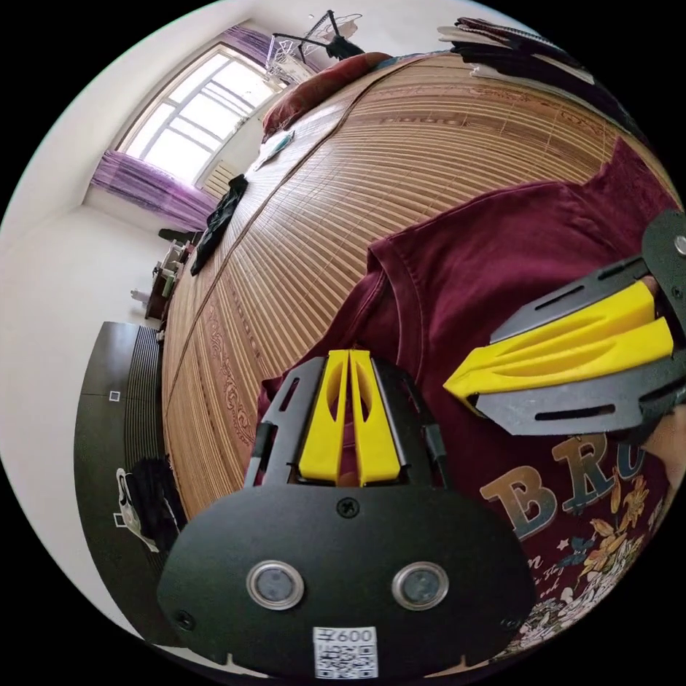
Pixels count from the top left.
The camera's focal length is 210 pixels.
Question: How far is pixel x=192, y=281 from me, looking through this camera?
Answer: Maybe 82 centimeters.

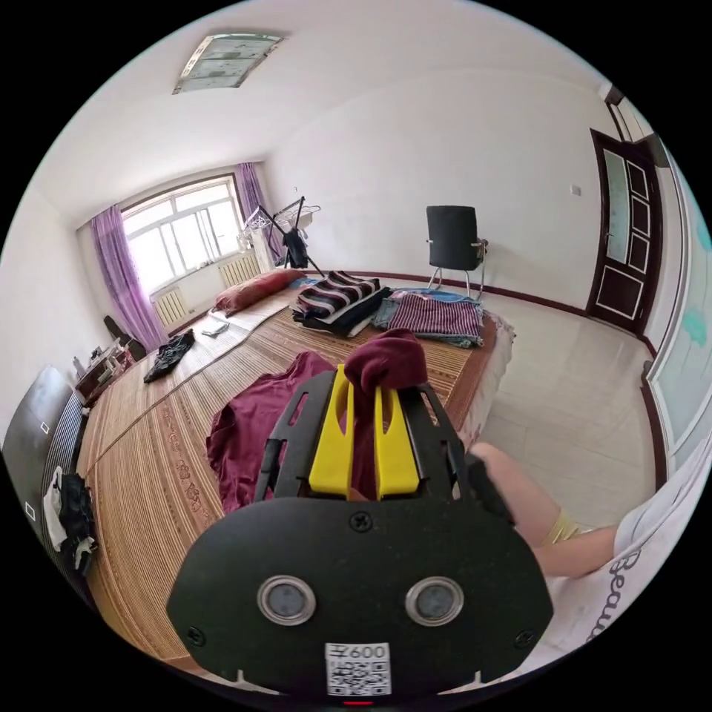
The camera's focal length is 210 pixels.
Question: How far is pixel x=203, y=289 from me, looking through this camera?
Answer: Maybe 344 centimeters.

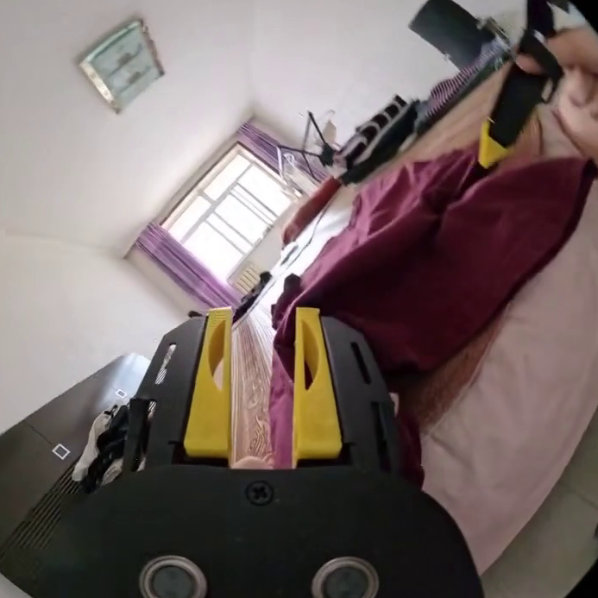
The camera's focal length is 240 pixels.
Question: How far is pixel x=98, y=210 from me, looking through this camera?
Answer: Maybe 273 centimeters.

